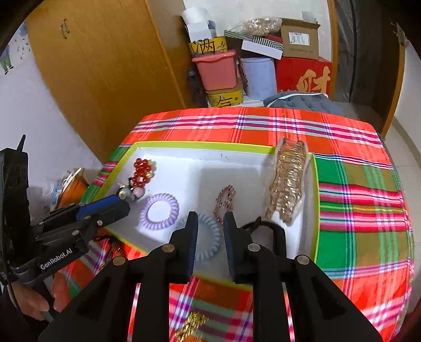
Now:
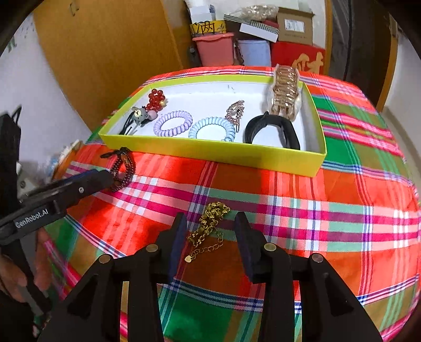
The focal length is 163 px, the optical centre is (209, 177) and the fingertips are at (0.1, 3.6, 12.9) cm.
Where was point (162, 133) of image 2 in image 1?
[147, 225]
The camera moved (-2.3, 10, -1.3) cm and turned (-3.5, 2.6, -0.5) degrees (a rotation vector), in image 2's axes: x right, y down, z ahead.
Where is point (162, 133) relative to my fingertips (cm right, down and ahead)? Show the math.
Match in image 1: (147, 225)
Lens distortion: too large to triangulate
Depth by eye ~ 19.4 cm
Right of the camera ~ -6.0 cm
Down from the camera ~ -5.5 cm
Offset = (right, down, depth) - fingertips = (-6.0, -5.5, 19.4) - (0.1, 3.6, 12.9) = (-6.1, -9.1, 6.5) cm
Between the fingers? no
